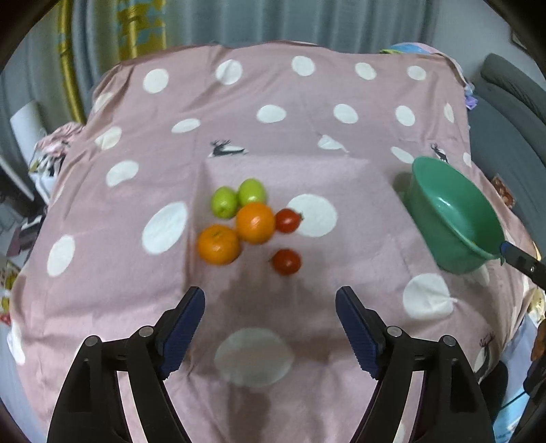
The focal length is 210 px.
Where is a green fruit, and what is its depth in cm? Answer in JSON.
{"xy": [224, 205], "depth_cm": 24.3}
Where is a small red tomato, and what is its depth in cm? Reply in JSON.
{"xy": [287, 260], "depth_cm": 20.6}
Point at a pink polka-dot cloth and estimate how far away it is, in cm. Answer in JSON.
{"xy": [330, 130], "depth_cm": 42.7}
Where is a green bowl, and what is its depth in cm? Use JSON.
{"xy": [450, 196], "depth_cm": 28.9}
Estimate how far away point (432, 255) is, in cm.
20.0
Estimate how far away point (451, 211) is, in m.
0.290
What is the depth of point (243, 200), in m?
0.252
